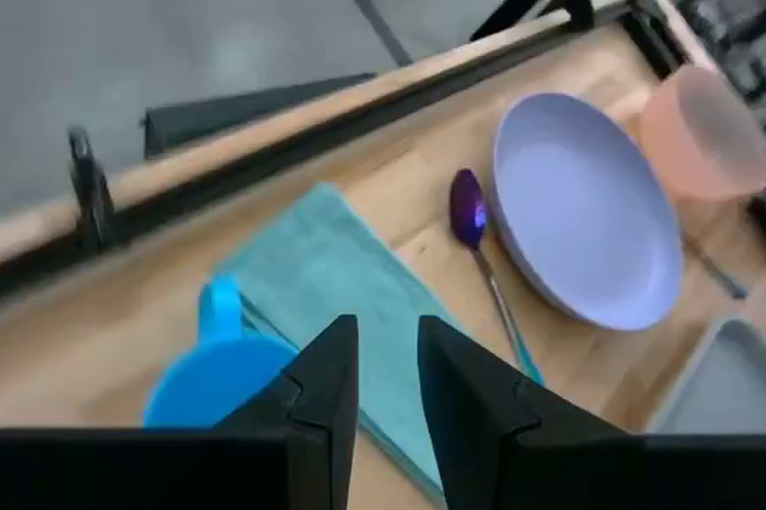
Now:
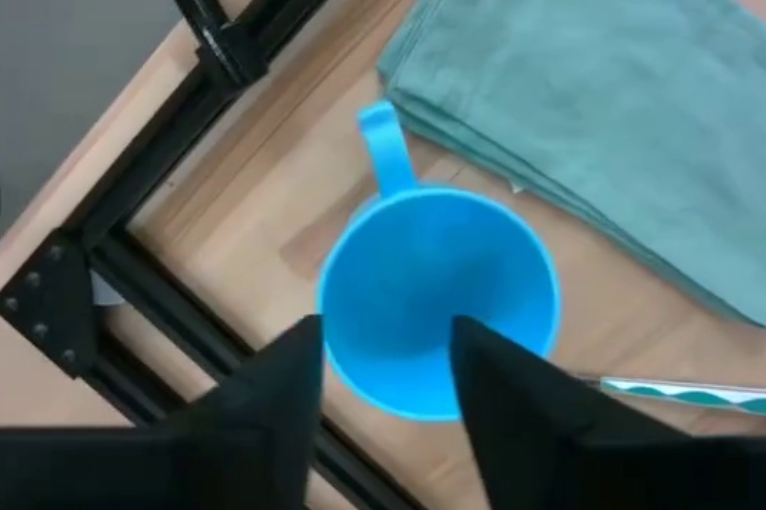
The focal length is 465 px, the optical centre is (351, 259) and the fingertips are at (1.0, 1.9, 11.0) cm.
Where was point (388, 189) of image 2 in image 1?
[220, 331]
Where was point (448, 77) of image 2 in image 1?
[264, 289]
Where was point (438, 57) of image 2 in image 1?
[259, 274]
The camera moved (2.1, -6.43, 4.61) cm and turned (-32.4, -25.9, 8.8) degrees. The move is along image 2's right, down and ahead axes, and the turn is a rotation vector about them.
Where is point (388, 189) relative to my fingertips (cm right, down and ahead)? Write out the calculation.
Same point in image 1: (220, 331)
Lens distortion: small
Without the rotation = (220, 331) rotated by (32.4, 25.9, -8.8) degrees = (429, 57)
Shift in y = 57 - 189 = -132 px
Pixels from centre = 57 - 259 = -202 px
Depth = (focal length * move down - pixels from centre * move ahead) / shift = (465 * (-6.43) - (-202) * 4.61) / (-132) = (-2989.95 - (-931.22)) / (-132) = -2058.73 / (-132) = 15.6 cm
Right of the camera = (x - centre x) * depth / focal length = (388 - 351) * 15.6 / 465 = 1.2 cm
Down from the camera = (y - centre y) * depth / focal length = (189 - 259) * 15.6 / 465 = -2.3 cm
From the fingertips = (right, down, depth) - fingertips = (1.2, -2.3, 15.6) - (1.0, 1.9, 11.0) = (0.2, -4.2, 4.6) cm
Is that point where the fingertips would close? no
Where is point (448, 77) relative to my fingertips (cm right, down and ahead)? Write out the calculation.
Same point in image 1: (264, 289)
Lens distortion: small
Without the rotation = (264, 289) rotated by (32.4, 25.9, -8.8) degrees = (469, -5)
Shift in y = -5 - 77 = -82 px
Pixels from centre = -5 - 259 = -264 px
Depth = (focal length * move down - pixels from centre * move ahead) / shift = (465 * (-6.43) - (-264) * 4.61) / (-82) = (-2989.95 - (-1217.04)) / (-82) = -1772.91 / (-82) = 21.6 cm
Right of the camera = (x - centre x) * depth / focal length = (448 - 351) * 21.6 / 465 = 4.5 cm
Down from the camera = (y - centre y) * depth / focal length = (77 - 259) * 21.6 / 465 = -8.5 cm
From the fingertips = (right, down, depth) - fingertips = (4.5, -8.5, 21.6) - (1.0, 1.9, 11.0) = (3.5, -10.4, 10.6) cm
Is that point where the fingertips would close? no
